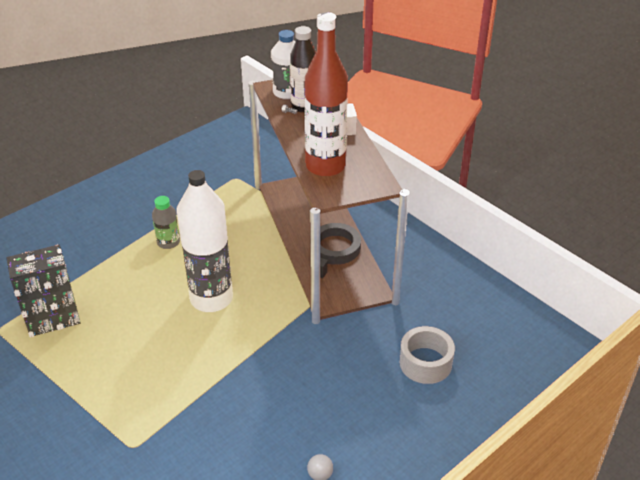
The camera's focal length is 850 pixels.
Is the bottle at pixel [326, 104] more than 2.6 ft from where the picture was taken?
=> Yes.
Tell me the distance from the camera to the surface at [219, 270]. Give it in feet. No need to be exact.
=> 5 ft.
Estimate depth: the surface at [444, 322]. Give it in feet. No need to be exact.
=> 6 ft.
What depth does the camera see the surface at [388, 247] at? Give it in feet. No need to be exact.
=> 6 ft.
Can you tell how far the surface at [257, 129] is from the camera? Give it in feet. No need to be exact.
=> 6 ft.
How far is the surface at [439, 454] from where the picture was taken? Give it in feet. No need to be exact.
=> 5 ft.
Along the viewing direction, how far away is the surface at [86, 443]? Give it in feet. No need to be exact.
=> 5 ft.
